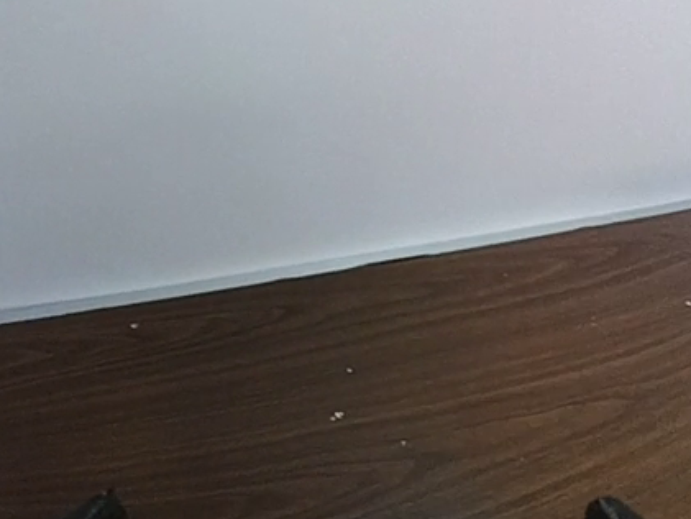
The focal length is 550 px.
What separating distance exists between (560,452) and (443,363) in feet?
0.422

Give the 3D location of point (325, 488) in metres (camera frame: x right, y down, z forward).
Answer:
(-0.014, 0.164, 0.374)

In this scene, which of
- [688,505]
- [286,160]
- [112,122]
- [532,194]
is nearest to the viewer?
[688,505]

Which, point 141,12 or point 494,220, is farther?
point 494,220

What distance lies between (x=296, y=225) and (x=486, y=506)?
32.6cm

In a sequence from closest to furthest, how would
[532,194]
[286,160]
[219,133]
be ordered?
[219,133] → [286,160] → [532,194]

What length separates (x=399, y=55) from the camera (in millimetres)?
483

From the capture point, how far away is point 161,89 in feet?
1.433

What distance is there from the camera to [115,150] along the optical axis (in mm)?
455

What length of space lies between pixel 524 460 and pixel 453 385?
3.57 inches

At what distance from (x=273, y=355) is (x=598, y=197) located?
0.470 m

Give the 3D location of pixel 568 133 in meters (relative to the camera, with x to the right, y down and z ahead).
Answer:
(0.259, -0.145, 0.595)

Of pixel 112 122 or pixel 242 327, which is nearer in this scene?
pixel 112 122

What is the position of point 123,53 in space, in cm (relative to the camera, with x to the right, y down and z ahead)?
(-18.3, -16.9, 40.9)

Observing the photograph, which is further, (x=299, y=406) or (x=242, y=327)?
(x=242, y=327)

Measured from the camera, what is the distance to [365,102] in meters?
0.501

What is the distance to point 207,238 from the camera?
1.761 ft

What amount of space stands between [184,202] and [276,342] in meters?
0.157

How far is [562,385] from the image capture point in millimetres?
452

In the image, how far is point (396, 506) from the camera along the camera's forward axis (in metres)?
0.363

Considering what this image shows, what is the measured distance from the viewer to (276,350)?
1.574 feet

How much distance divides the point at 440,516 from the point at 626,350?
0.257m

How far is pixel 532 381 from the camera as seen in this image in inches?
17.92
